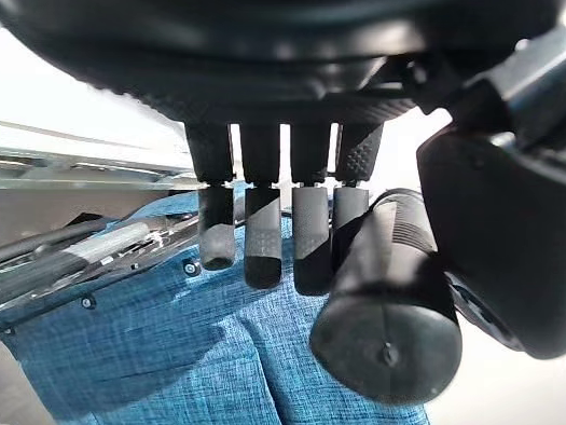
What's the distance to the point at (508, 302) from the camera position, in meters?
0.062
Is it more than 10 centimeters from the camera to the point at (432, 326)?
No
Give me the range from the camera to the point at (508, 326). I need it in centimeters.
6.4
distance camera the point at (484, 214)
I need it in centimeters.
6.0
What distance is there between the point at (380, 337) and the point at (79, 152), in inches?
14.1
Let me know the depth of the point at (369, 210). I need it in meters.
0.125
